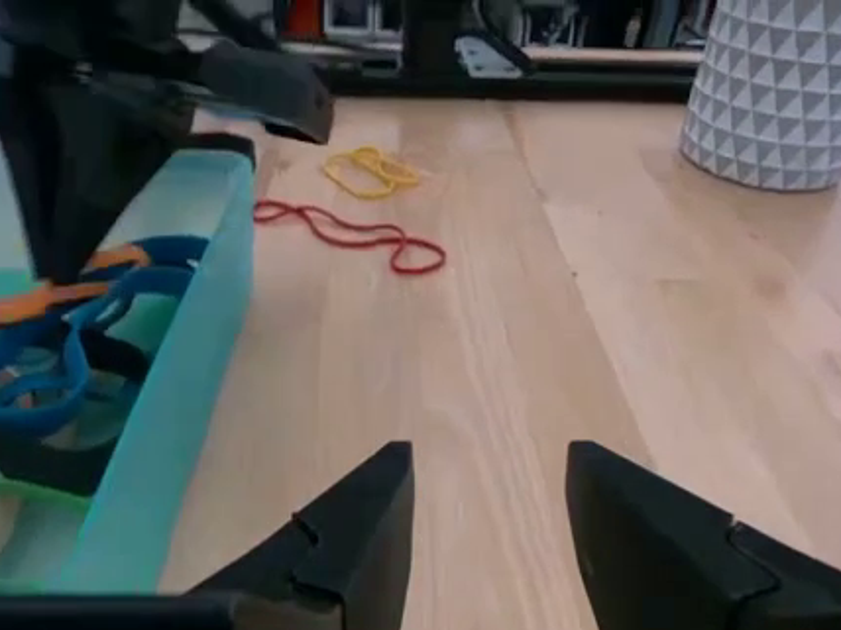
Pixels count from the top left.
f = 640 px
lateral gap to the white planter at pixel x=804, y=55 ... Right: 23.3 cm
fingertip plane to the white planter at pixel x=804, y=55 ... 35.4 cm
